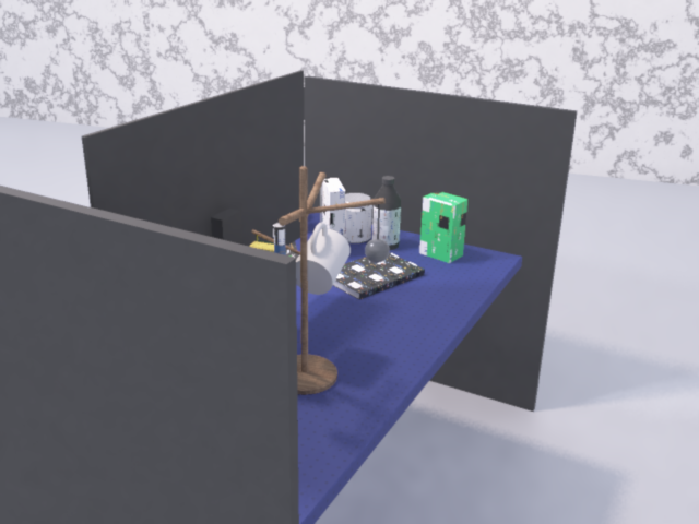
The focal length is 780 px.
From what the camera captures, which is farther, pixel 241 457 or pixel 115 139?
pixel 115 139

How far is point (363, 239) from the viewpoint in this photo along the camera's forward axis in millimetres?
1970

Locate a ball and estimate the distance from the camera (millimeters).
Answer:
(377, 250), 1246 millimeters

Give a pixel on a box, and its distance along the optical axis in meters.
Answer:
(442, 226), 1.855 meters

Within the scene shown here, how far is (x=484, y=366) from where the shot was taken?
8.207ft

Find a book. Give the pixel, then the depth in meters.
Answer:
(376, 276), 1.766 meters

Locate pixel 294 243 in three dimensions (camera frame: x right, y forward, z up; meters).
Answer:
(-0.134, 1.891, 0.044)

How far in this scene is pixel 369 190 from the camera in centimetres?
246.5

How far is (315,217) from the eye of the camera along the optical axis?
213.3cm

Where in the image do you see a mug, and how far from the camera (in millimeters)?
(323,259), 1359 millimeters

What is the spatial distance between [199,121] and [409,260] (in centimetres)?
75.7

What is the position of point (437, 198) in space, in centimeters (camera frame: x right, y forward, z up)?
(21.0, 186.0, 15.3)

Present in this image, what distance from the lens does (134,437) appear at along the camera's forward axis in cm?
111.9

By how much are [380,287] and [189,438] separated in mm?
748

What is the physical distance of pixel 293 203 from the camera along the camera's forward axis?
1.603m

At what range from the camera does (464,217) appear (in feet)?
6.139

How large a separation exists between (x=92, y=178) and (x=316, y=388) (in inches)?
20.68

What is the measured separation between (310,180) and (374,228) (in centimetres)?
67.4

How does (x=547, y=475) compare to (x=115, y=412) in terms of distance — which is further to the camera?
(x=547, y=475)

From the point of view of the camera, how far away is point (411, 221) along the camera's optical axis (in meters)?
2.434

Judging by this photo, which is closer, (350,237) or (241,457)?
(241,457)
